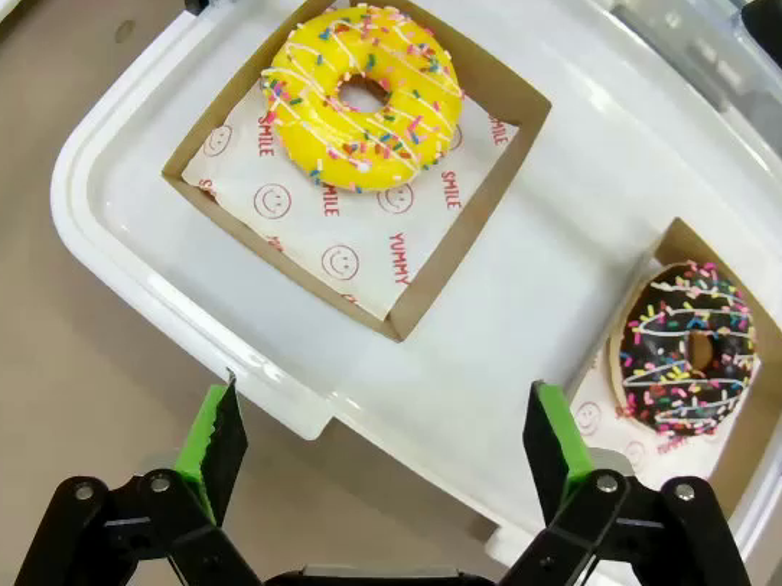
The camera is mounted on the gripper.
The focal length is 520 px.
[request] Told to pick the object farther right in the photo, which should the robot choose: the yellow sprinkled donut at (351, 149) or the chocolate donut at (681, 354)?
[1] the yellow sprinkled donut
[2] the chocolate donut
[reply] [2] the chocolate donut
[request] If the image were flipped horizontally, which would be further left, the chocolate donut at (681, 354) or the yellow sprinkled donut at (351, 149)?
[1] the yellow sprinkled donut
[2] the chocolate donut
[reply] [2] the chocolate donut
